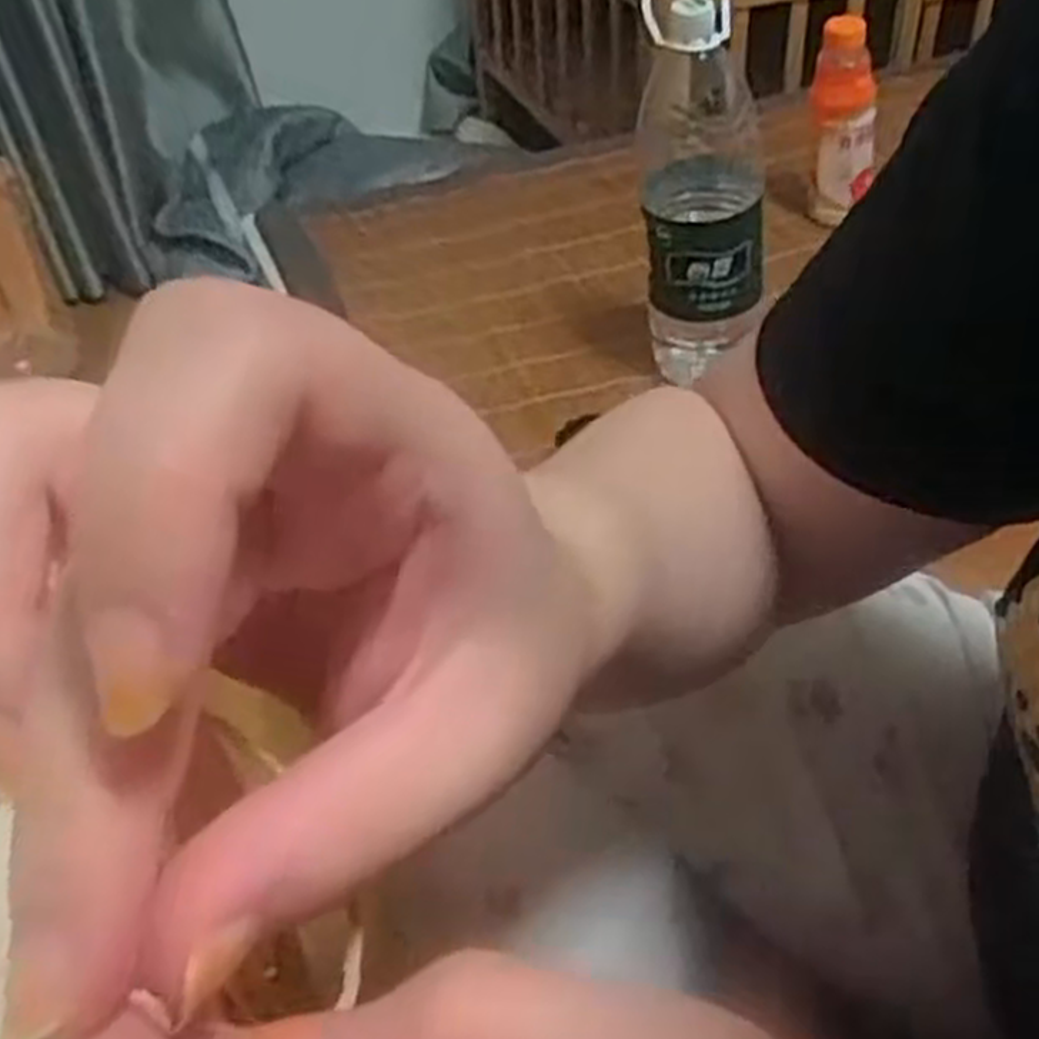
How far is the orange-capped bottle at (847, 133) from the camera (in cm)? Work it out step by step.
Edge pixels: (840, 13), (840, 221)
True span ≈ 21.7 cm
Apparent span = 221 - 13 = 208 px
Focal length ≈ 1140 px
Distance from the camera = focal length * true span / apparent span = 1140 * 21.7 / 208 = 118.9 cm
